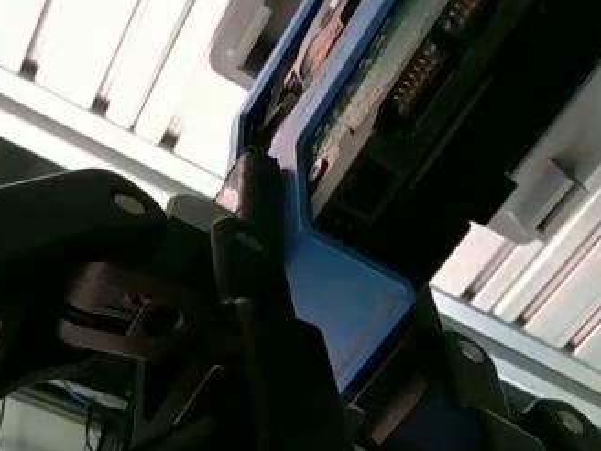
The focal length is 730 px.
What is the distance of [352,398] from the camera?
141mm

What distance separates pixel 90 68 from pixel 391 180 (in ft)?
0.930

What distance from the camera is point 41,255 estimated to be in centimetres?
9.4

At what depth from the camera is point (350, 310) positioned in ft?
0.446

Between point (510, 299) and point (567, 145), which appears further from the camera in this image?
point (510, 299)

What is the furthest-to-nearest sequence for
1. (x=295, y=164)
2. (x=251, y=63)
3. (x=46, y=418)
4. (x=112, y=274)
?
1. (x=46, y=418)
2. (x=251, y=63)
3. (x=295, y=164)
4. (x=112, y=274)

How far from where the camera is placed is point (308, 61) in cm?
21.4

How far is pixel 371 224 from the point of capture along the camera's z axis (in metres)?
0.134

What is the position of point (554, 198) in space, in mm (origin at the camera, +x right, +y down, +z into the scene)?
(129, -13, 379)

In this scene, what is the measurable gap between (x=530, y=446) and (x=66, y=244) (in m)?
0.070

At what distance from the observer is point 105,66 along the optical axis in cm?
37.4

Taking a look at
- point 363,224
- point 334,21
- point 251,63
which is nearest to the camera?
point 363,224

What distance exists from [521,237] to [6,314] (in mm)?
360

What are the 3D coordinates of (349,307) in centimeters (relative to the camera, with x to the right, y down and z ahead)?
(0.9, 1.5, 13.6)

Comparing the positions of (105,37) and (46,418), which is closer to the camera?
(105,37)

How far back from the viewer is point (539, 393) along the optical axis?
470 millimetres

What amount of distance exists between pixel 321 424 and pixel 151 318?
0.037m

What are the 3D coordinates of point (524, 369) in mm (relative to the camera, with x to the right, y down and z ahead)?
(143, 92, 464)

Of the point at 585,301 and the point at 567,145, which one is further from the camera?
the point at 585,301

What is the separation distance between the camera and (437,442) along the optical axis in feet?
0.361

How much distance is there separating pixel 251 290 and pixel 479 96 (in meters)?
0.051

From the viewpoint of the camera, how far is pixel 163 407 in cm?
10.7

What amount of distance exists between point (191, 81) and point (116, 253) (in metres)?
0.287
